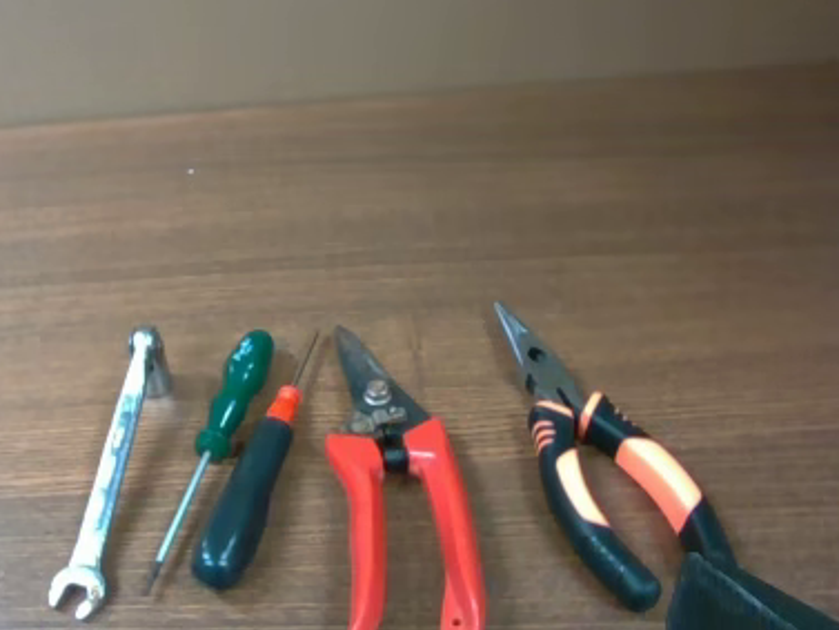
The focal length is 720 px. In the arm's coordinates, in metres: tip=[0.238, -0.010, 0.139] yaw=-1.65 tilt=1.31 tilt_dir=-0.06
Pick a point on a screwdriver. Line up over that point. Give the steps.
Screwdriver: pixel (228, 544)
Going straight down, the gripper lands: below the picture
Error right in the picture ≈ -0.041 m
Error up in the picture ≈ 0.098 m
Picture right, in the arm's axes = (cos(yaw), sin(yaw)) = (cos(-1.65), sin(-1.65)) = (-0.079, -0.997)
Picture up, in the arm's axes = (-sin(yaw), cos(yaw)) = (0.997, -0.079)
Move = error right × picture right + error up × picture up = -0.041 × (-0.079, -0.997) + 0.098 × (0.997, -0.079) = (0.101, 0.033) m
Goal = tip + move = (0.238, -0.010) + (0.101, 0.033) = (0.339, 0.023) m
Distance to move = √(0.101² + 0.033²) = 0.106 m
Lined up to begin with (within 0.02 m)? 0.106 ≥ 0.02, so no
